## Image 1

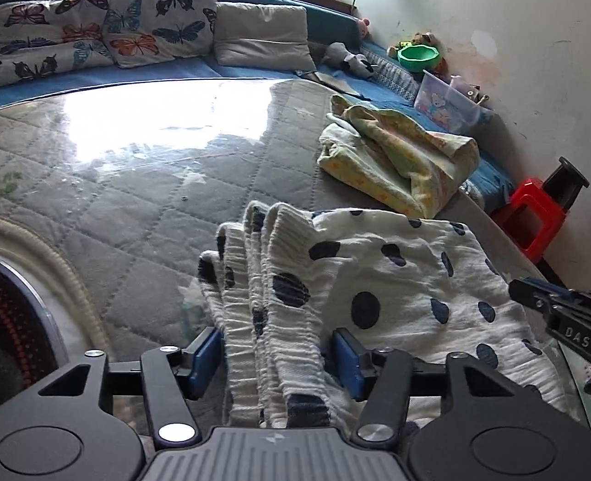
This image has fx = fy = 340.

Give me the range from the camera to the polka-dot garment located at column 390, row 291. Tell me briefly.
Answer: 19.7 cm from the camera.
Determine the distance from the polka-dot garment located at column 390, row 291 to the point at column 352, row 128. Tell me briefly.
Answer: approx 26.0 cm
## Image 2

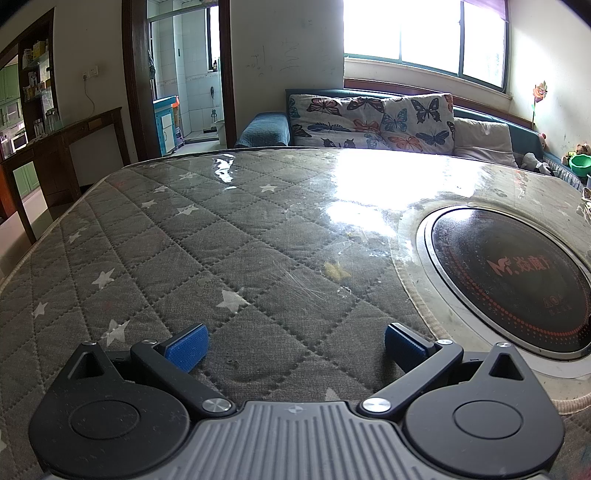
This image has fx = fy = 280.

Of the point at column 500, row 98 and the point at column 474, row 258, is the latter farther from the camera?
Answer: no
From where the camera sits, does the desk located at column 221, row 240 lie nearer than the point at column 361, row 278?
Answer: no
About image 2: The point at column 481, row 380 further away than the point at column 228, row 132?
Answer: no
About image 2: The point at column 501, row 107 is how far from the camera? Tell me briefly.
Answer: About 224.1 cm.
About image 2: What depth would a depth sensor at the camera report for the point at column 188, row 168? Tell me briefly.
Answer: Close to 43.5 cm.
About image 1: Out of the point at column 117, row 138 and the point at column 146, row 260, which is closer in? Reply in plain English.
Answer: The point at column 146, row 260, by the look of it.
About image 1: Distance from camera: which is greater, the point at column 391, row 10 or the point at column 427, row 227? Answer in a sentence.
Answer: That's the point at column 391, row 10.
